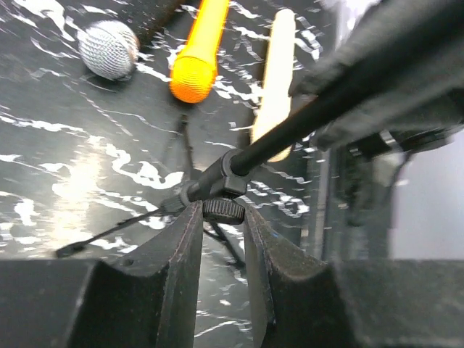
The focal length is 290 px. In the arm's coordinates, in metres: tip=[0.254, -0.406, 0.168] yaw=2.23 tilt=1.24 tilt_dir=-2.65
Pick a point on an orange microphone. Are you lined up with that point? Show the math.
Orange microphone: pixel (193, 72)
Where the gripper would land, going straight down: (223, 211)
Error right in the image ≈ 0.012 m, after correcting for the viewing angle (in raw pixels, the point is left of the landing spot)
Error up in the image ≈ 0.164 m
Image right, in the arm's axes = (cos(yaw), sin(yaw)) = (cos(2.23), sin(2.23)) = (-0.612, 0.790)
Image up, in the arm's axes = (-sin(yaw), cos(yaw)) = (-0.790, -0.612)
Move = error right * image right + error up * image up = 0.012 * (-0.612, 0.790) + 0.164 * (-0.790, -0.612) = (-0.137, -0.091) m
New position = tip + move = (0.254, -0.406) + (-0.137, -0.091) = (0.117, -0.497) m
Distance to move = sqrt((-0.137)^2 + (-0.091)^2) = 0.164 m
Lined up (within 0.02 m)? 0.164 >= 0.02, so no
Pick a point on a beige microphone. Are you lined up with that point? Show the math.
Beige microphone: pixel (274, 109)
Where the gripper would land, going straight down: (223, 211)
Error right in the image ≈ 0.113 m
Error up in the image ≈ 0.151 m
Image right, in the arm's axes = (cos(yaw), sin(yaw)) = (cos(2.23), sin(2.23)) = (-0.612, 0.790)
Image up, in the arm's axes = (-sin(yaw), cos(yaw)) = (-0.790, -0.612)
Move = error right * image right + error up * image up = 0.113 * (-0.612, 0.790) + 0.151 * (-0.790, -0.612) = (-0.188, -0.003) m
New position = tip + move = (0.254, -0.406) + (-0.188, -0.003) = (0.066, -0.409) m
Distance to move = sqrt((-0.188)^2 + (-0.003)^2) = 0.188 m
Lined up (within 0.02 m)? 0.188 >= 0.02, so no
